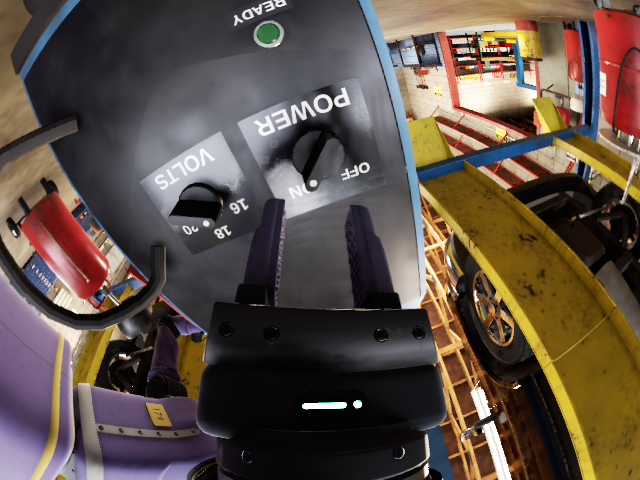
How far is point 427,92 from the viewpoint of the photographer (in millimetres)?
6054

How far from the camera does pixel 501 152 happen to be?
1.492 meters

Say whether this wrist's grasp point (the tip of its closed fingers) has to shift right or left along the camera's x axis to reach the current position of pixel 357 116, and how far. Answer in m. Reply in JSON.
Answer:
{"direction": "right", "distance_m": 0.030}

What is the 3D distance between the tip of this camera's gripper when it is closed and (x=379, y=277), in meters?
0.053

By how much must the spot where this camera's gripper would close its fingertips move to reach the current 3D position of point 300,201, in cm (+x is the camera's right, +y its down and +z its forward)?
(-1.5, -1.9, 7.9)

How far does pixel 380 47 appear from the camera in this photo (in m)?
0.139

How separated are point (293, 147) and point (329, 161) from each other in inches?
1.33

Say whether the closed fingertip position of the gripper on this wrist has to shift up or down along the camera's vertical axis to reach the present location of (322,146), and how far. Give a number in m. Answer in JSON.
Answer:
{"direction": "up", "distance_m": 0.048}

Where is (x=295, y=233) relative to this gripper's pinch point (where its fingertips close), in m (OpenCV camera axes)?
(-0.021, 0.008, 0.101)

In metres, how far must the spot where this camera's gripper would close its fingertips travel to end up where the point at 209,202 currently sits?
0.109

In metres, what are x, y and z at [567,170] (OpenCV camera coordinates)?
(3.797, -1.066, 2.235)

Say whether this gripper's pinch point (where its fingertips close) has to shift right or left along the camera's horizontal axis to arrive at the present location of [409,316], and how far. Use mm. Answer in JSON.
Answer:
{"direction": "right", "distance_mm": 30}

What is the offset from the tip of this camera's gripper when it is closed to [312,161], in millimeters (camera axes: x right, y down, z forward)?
(-3, -41, 35)

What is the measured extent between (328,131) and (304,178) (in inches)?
1.50

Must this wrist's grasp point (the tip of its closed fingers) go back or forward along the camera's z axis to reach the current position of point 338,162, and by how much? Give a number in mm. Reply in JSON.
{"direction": "forward", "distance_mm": 51}

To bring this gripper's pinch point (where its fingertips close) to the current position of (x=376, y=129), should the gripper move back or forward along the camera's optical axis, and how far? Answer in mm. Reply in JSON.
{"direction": "forward", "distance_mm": 46}

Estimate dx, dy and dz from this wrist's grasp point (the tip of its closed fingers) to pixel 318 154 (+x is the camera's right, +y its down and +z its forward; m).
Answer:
(0.001, -0.043, 0.027)

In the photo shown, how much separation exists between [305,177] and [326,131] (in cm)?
3.7

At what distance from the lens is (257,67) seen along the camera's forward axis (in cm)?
13.9

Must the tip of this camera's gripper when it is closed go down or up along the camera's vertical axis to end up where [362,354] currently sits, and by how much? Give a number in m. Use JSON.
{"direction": "down", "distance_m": 0.046}
